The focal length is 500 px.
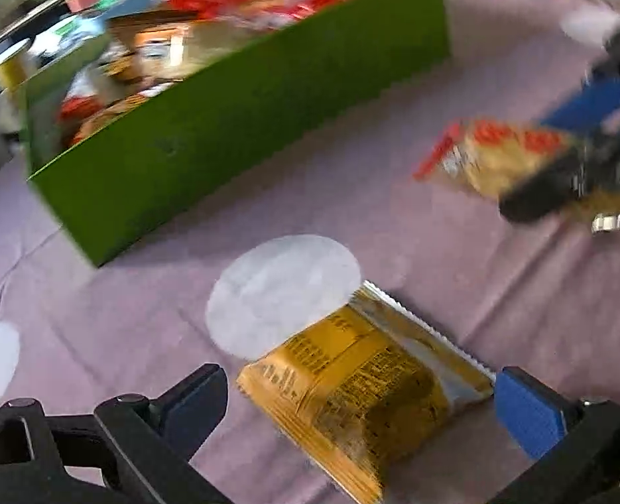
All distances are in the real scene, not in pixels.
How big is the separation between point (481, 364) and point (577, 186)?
73mm

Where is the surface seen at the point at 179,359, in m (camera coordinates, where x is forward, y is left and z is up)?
(0.208, 0.057, -0.046)

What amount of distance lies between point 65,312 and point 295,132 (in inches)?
6.64

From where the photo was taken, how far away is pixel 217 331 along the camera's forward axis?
0.698ft

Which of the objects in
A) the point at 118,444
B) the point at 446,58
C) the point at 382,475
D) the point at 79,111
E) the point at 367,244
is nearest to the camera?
the point at 118,444

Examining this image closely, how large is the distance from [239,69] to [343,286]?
0.430 ft

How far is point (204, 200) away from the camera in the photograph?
27.9 cm

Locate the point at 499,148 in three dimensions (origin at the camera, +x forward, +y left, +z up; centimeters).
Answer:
(18.4, -7.5, 4.2)

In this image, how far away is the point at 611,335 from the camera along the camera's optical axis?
0.521ft

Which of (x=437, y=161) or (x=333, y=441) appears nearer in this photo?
(x=333, y=441)

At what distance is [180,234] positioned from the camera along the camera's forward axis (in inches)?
10.39

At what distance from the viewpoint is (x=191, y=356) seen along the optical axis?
207mm

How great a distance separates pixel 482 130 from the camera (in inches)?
7.55

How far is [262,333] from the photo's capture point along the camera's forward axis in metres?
0.205

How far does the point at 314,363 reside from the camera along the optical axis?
163mm

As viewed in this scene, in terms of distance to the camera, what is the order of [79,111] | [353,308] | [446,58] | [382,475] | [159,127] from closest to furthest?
[382,475] → [353,308] → [159,127] → [79,111] → [446,58]

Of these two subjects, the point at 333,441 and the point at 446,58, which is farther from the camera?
the point at 446,58

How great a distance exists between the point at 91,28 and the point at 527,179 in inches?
42.67

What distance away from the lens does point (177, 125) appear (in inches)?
9.92

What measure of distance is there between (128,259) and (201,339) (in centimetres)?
8.1

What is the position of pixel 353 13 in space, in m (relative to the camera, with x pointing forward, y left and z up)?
(0.266, -0.023, 0.139)

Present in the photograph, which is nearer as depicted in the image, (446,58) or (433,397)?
(433,397)

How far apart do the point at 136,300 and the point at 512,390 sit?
0.185m
